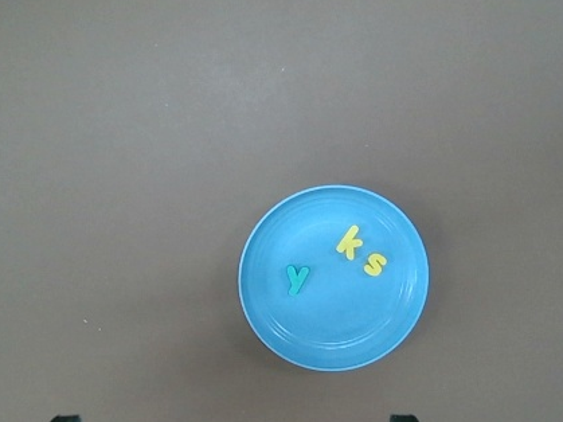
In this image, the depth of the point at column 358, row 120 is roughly 21.5 inches.
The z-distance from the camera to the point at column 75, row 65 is 20.9 inches.
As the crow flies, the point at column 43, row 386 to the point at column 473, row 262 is 19.4 inches.
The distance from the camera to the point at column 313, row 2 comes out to 21.0 inches.
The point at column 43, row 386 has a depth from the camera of 22.2 inches.
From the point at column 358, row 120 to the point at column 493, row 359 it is 12.0 inches.
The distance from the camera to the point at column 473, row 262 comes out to 22.3 inches.
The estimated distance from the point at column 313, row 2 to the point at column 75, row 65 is 9.9 inches.
